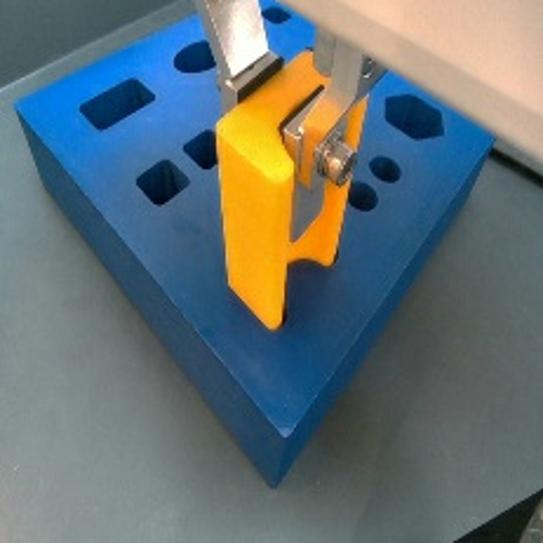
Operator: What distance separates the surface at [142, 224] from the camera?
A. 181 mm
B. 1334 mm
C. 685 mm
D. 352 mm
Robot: A
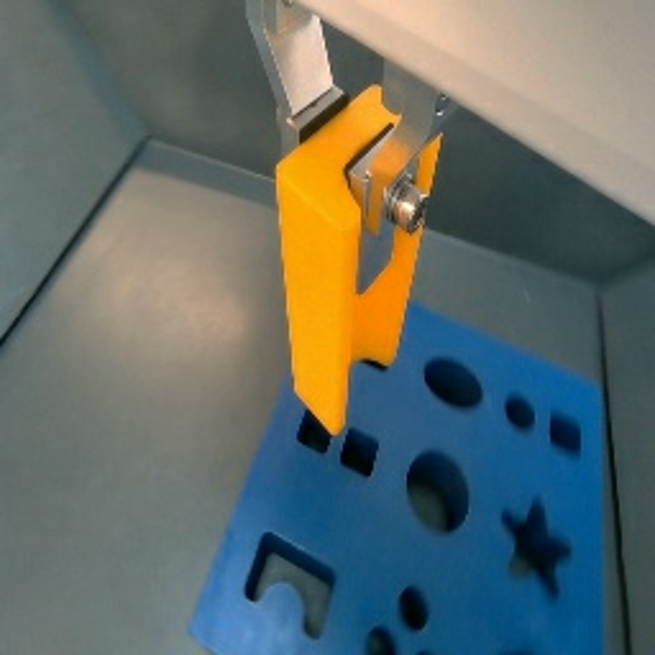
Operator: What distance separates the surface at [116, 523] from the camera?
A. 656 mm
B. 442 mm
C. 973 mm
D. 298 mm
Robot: D
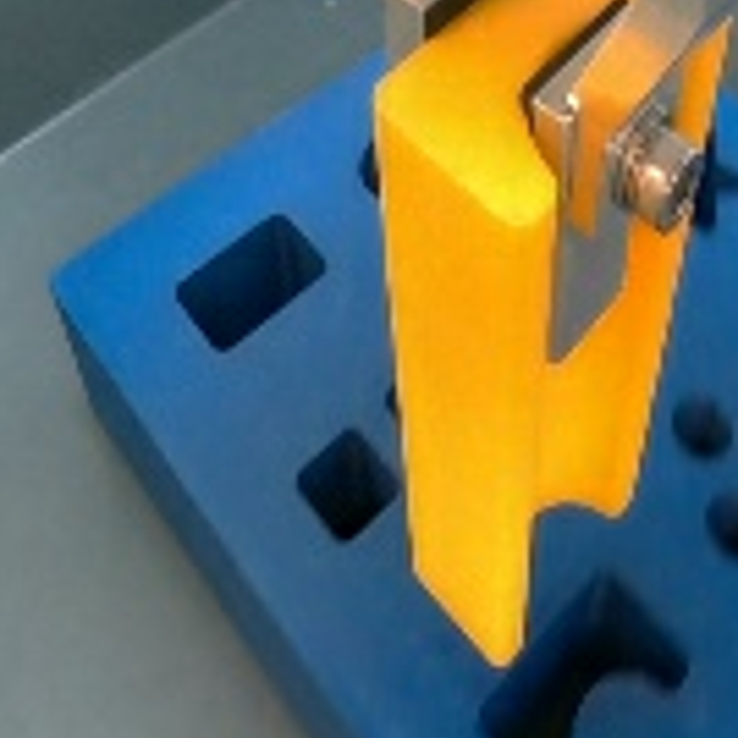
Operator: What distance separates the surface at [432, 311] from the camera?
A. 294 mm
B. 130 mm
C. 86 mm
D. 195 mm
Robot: B
